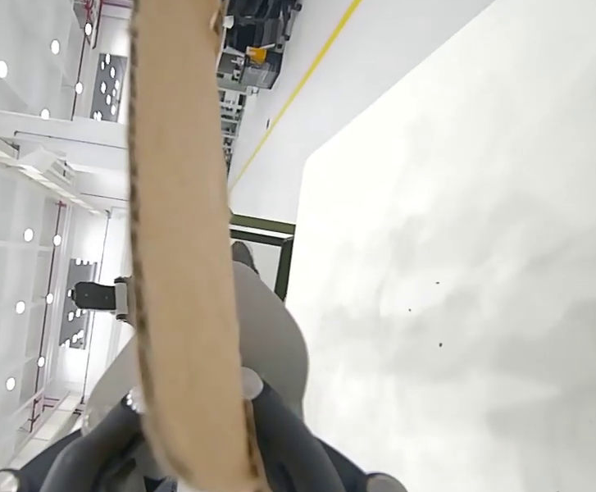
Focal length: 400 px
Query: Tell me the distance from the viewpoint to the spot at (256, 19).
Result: It's about 3.50 meters away.
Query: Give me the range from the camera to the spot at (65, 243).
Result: The camera is 6.43 meters from the spot at (65, 243).
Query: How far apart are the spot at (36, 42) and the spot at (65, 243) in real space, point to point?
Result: Straight line: 3.24 meters.
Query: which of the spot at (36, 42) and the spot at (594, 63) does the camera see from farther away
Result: The spot at (36, 42), it's more distant.
